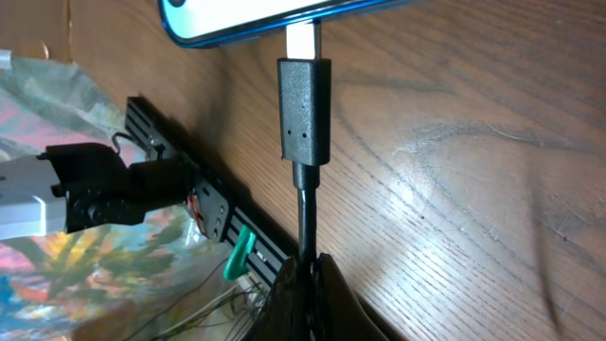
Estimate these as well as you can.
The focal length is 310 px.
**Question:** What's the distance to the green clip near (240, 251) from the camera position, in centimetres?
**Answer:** Roughly 36.1 cm

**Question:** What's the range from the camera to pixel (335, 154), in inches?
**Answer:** Roughly 11.1 in

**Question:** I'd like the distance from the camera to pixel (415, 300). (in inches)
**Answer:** Roughly 9.9 in

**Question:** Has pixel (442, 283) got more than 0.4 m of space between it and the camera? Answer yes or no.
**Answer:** No

